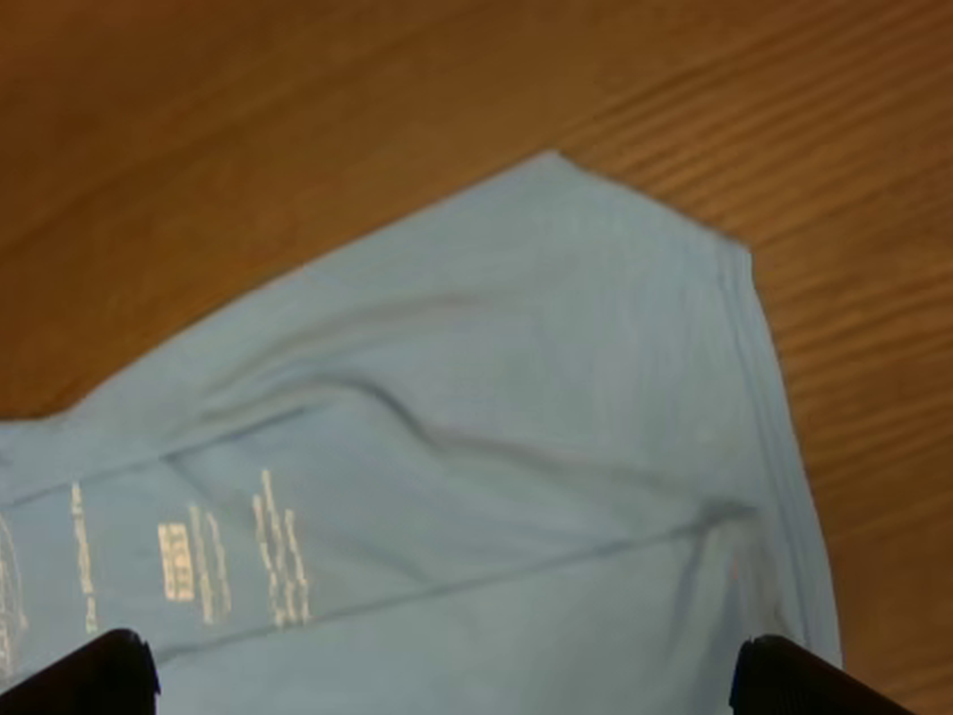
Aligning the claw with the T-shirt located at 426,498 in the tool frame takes 0.9 centimeters to the left and 12.3 centimeters down.
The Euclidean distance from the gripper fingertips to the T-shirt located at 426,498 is 27.1 centimeters.
